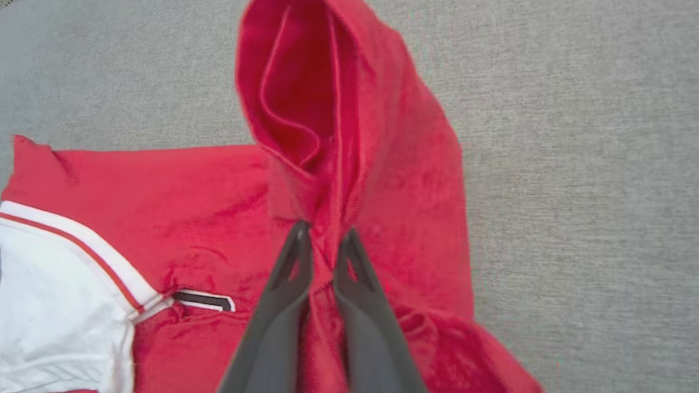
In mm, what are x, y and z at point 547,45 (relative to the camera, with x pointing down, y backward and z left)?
(-75, -197, -97)

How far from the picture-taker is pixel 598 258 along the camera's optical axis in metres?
0.165

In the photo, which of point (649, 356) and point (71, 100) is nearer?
point (649, 356)

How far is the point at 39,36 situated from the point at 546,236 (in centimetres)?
48.3

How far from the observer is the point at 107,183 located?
0.230 metres

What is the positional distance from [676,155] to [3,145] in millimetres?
473

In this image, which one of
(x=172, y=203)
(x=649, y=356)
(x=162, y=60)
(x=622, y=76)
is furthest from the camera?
(x=162, y=60)

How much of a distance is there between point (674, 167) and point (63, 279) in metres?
0.312

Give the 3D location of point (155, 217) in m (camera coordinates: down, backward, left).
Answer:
(0.013, -0.211, 0.113)

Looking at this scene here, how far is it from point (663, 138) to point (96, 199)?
0.298 m

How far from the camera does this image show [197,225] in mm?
205

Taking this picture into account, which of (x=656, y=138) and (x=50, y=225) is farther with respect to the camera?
(x=50, y=225)

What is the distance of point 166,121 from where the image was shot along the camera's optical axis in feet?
0.820

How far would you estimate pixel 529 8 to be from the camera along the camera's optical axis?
0.206 metres

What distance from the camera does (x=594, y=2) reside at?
19.8cm

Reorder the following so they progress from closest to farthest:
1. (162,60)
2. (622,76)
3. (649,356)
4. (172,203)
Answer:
(649,356) → (622,76) → (172,203) → (162,60)

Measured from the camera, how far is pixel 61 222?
219 millimetres

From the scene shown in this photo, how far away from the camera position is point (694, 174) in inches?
6.47

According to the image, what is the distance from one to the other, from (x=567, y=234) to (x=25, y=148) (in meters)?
0.353

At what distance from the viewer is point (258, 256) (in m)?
0.194

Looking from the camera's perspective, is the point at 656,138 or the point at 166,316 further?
the point at 166,316

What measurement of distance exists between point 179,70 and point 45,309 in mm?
179

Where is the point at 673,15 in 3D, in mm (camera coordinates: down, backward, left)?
(-84, -187, -150)
